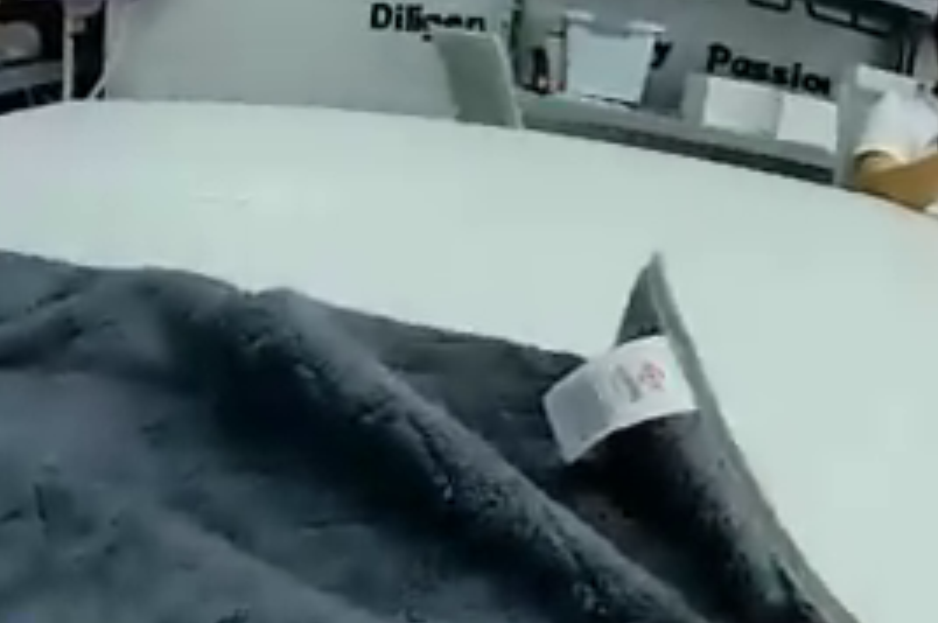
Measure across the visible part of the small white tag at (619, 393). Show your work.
True span ~ 4.6 cm
Endpoints: (552, 422), (680, 368)
Span in the image = sqrt((680 - 552)**2 + (422 - 368)**2) = 139 px
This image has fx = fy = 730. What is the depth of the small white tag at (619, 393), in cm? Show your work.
Depth = focal length * true span / span in the image = 730 * 4.6 / 139 = 24.2 cm
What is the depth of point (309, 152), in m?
0.792
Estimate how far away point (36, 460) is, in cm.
22.4
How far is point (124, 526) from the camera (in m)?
0.199
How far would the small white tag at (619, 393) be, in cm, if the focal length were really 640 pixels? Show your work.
Depth = focal length * true span / span in the image = 640 * 4.6 / 139 = 21.2 cm
